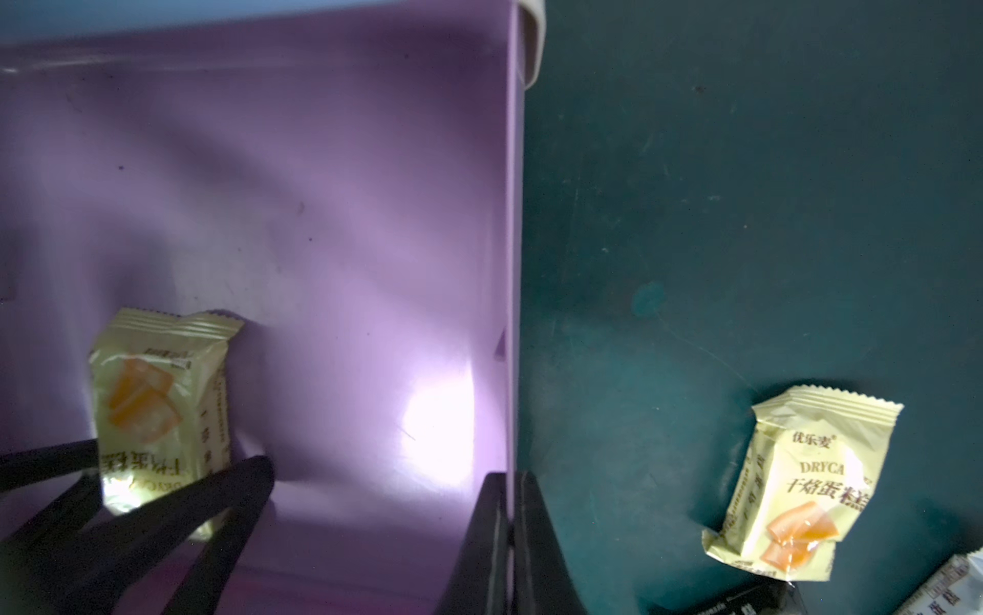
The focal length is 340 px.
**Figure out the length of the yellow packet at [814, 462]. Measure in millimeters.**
About 80mm, I think.

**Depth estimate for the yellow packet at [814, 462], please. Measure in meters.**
Maybe 0.137m.

